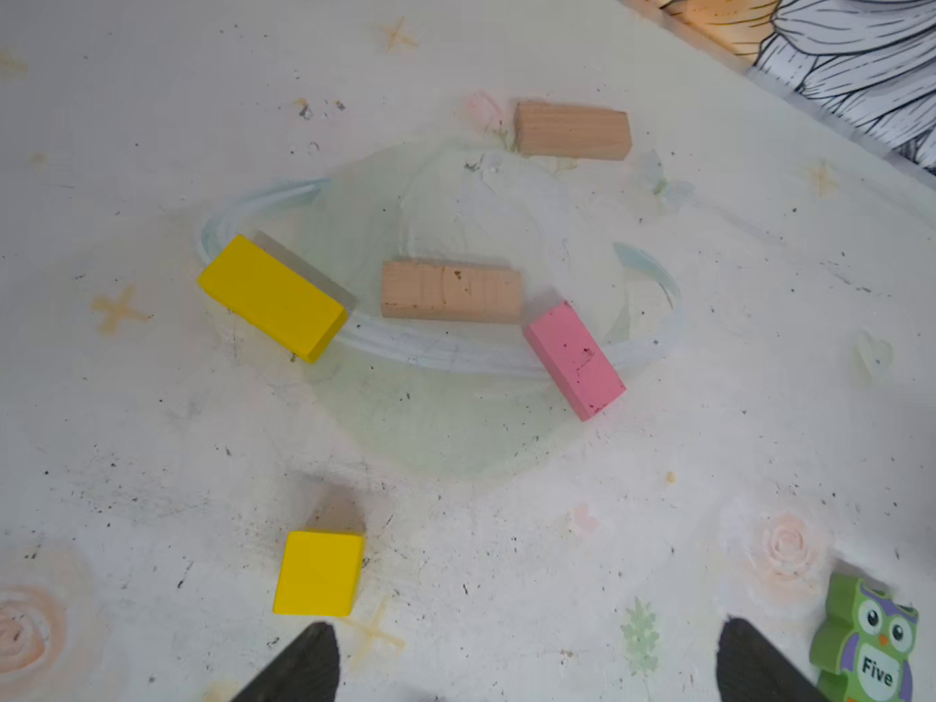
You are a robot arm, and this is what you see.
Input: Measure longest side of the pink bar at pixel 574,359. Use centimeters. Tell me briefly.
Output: Probably 6.0 centimetres.
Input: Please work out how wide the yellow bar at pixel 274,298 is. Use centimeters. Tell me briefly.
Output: I'd estimate 3.1 centimetres.
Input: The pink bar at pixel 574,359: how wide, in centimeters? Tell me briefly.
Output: About 3.2 centimetres across.
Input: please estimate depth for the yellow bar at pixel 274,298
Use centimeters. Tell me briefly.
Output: It's roughly 22.1 centimetres from the lens.
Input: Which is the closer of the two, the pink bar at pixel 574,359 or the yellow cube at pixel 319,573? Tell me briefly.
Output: I'd say the yellow cube.
